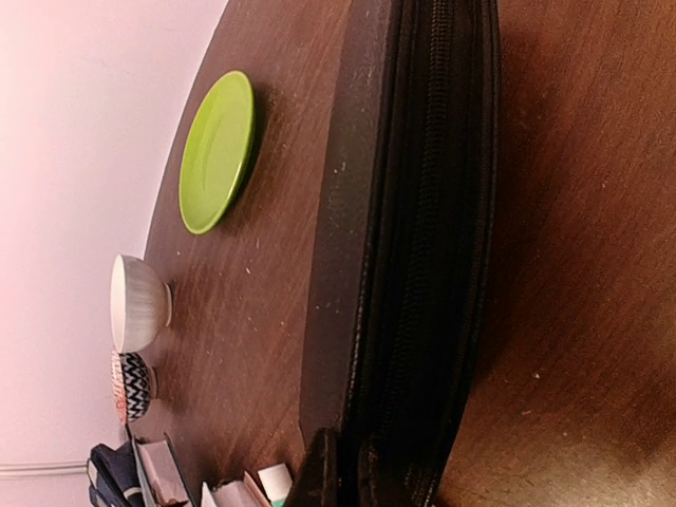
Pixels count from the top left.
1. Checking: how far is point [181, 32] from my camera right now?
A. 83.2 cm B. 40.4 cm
B.
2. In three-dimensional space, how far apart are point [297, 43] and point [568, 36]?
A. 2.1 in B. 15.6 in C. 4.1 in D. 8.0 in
D.
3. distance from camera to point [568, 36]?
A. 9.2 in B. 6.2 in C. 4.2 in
C.
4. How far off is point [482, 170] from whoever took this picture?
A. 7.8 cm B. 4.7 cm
A.
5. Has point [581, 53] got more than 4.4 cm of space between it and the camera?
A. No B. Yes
B.
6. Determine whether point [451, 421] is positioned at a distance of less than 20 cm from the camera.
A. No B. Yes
B.
